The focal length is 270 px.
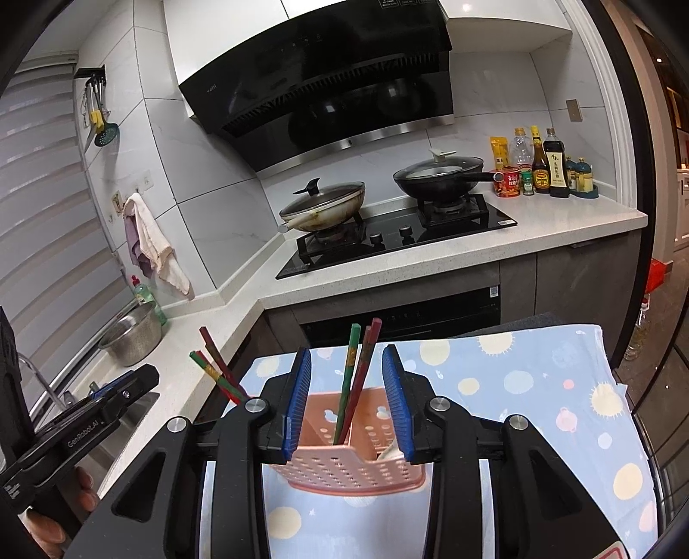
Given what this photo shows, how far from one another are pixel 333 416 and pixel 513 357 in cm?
30.0

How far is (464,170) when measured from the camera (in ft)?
2.20

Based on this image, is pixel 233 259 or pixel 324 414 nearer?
pixel 324 414

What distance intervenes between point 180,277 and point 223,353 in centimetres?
37.2

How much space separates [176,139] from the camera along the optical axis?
64.3cm

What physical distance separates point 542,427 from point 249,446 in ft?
1.20

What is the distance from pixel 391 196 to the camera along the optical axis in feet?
3.68

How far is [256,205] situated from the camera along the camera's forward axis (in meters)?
1.10

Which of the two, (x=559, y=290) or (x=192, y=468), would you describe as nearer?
(x=192, y=468)

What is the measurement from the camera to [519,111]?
0.81m

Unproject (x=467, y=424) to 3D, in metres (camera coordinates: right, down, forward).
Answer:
(0.036, 0.040, 0.066)

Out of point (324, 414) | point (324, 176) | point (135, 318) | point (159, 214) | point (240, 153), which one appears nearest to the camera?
point (324, 414)

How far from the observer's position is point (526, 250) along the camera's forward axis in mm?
563

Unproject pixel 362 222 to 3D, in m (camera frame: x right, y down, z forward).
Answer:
(0.064, -0.258, 1.015)

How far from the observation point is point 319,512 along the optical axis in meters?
0.25

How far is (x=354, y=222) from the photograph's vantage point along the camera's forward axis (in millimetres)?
963

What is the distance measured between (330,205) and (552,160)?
839 mm

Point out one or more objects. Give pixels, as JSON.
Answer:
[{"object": "white spoon", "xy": [390, 454]}]
